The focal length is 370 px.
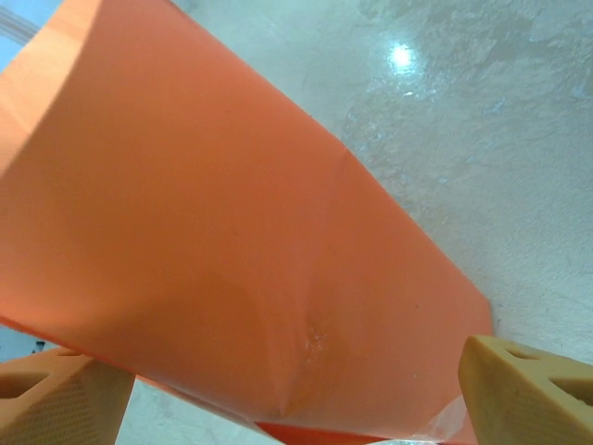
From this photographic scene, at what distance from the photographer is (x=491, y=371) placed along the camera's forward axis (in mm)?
80

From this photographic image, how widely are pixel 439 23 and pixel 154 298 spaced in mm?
277

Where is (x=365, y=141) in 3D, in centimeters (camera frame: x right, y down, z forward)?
(5.3, -5.9, 27.2)

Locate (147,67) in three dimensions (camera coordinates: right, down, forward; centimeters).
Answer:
(-2.5, -2.6, 6.2)

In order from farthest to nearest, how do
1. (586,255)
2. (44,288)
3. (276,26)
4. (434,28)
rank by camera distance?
(276,26) > (434,28) > (586,255) > (44,288)

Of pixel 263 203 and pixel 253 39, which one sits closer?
pixel 263 203

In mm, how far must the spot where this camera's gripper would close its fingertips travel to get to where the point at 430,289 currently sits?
61

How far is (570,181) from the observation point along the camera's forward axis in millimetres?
179

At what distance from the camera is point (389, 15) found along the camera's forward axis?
0.948 ft

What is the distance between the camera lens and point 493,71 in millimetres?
220

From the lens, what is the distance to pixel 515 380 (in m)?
0.071

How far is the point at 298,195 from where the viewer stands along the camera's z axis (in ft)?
0.274

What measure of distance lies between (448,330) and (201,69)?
0.125 meters

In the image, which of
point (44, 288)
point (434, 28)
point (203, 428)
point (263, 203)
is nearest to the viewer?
point (44, 288)

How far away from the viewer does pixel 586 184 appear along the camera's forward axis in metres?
0.175

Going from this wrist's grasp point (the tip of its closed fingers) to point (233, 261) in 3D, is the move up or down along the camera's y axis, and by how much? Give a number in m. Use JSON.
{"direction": "up", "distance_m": 0.026}

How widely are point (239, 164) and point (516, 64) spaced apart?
214 millimetres

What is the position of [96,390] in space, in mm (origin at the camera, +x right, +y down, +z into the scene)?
(-43, 37, 79)

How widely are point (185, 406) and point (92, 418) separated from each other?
0.286 metres

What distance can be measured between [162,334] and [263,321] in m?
0.020

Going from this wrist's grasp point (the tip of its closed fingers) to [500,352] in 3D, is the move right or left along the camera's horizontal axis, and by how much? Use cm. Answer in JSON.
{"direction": "right", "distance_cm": 4.4}

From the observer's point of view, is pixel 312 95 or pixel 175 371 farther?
pixel 312 95

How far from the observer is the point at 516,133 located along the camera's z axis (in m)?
0.202

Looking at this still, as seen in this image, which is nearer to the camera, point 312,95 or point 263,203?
point 263,203

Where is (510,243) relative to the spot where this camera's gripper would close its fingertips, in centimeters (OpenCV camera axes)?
(11.3, -2.2, 9.6)

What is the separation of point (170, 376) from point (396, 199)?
0.200 m

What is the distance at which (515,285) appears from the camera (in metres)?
0.184
